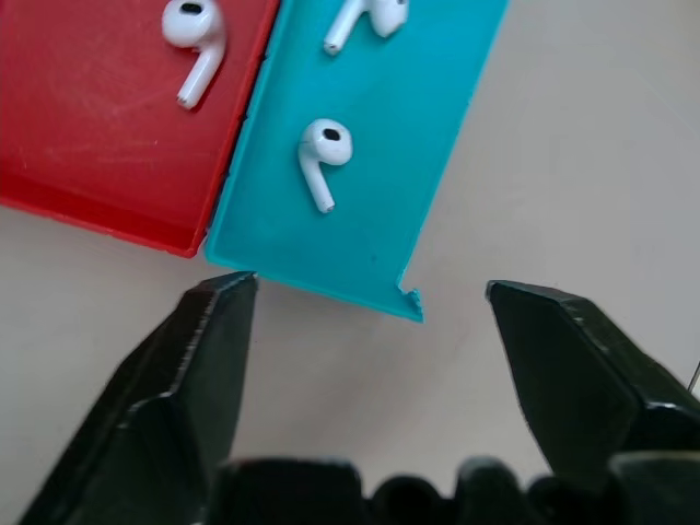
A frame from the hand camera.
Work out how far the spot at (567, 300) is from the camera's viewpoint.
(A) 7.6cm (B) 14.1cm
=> (A)
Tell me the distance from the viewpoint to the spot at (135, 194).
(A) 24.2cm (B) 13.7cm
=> (B)
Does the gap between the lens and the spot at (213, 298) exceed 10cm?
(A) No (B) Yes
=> (A)
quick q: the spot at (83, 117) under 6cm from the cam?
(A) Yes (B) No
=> (B)
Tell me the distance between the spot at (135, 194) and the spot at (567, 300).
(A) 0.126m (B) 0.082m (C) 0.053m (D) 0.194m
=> (A)
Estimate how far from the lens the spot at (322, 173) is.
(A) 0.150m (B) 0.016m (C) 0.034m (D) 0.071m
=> (A)
